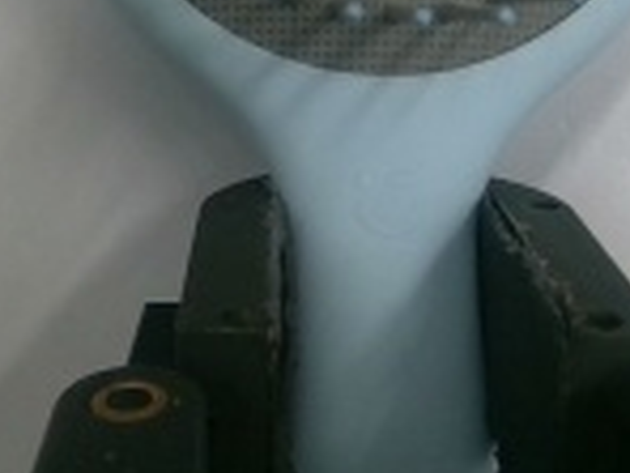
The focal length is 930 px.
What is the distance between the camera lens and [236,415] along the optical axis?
74 millimetres

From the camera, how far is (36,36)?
12.3cm

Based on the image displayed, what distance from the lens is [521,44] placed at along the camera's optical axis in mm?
88

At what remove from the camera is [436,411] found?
0.290ft

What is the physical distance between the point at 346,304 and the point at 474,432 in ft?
0.056

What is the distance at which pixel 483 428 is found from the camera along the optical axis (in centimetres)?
9.0

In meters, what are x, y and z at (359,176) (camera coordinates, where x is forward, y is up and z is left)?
(0.089, 0.006, -0.004)

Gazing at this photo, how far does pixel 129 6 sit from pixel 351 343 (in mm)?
40

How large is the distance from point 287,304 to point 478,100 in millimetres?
27

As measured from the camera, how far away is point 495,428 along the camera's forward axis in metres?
0.087

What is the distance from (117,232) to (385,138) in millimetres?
47

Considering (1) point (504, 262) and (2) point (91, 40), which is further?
(2) point (91, 40)

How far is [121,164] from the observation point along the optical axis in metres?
0.122

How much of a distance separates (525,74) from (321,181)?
0.022 metres

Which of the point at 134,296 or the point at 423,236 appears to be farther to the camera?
the point at 134,296

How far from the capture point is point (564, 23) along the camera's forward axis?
0.290 ft

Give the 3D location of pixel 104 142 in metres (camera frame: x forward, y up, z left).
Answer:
(0.122, 0.013, 0.028)

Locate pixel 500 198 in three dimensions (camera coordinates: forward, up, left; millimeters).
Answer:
(93, 4, -18)

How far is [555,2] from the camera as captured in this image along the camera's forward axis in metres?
0.088

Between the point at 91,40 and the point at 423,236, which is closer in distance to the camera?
the point at 423,236

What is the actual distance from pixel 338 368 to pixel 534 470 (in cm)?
2.1
